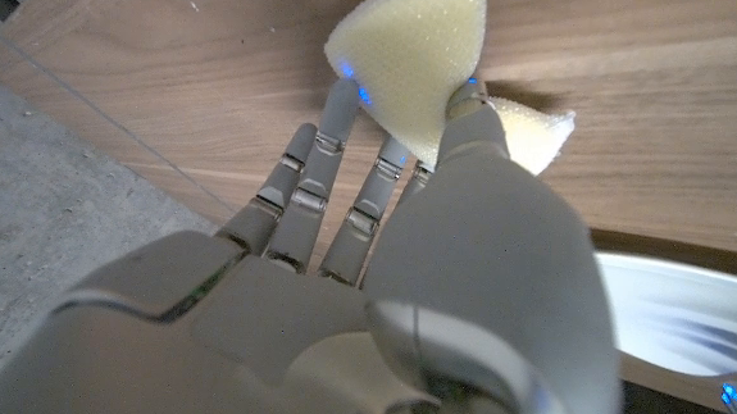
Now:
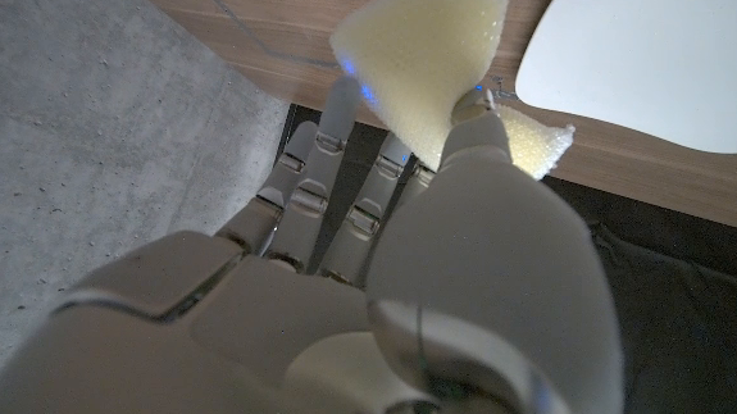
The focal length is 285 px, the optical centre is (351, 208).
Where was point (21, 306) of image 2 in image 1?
out of view
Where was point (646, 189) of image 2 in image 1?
[632, 374]
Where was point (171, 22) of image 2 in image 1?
[199, 218]
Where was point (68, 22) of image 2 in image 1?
[118, 229]
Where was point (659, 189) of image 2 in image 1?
[643, 375]
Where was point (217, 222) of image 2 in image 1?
hidden
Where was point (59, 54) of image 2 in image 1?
[102, 254]
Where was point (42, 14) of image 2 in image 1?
[100, 227]
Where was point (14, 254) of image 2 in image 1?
out of view
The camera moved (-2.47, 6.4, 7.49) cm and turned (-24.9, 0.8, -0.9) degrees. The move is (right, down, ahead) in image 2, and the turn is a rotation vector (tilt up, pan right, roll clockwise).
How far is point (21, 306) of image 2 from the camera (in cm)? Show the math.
In image 1: out of view, so can't triangulate
Depth by eye ≈ 52.9 cm
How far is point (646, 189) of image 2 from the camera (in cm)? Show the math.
In image 1: (632, 374)
Lens distortion: small, but non-square pixels can throw off triangulation
Depth by eye ≈ 44.8 cm
